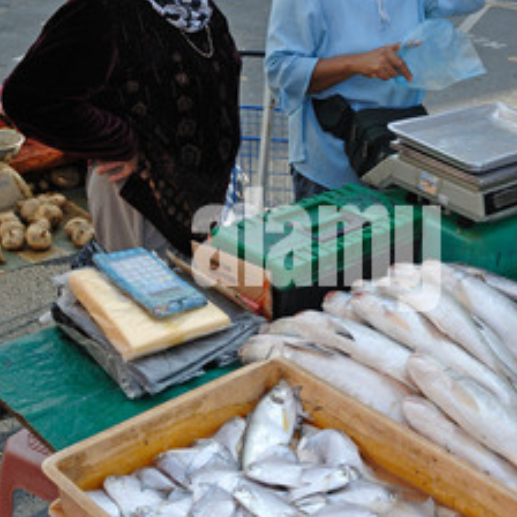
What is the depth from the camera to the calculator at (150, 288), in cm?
240.4
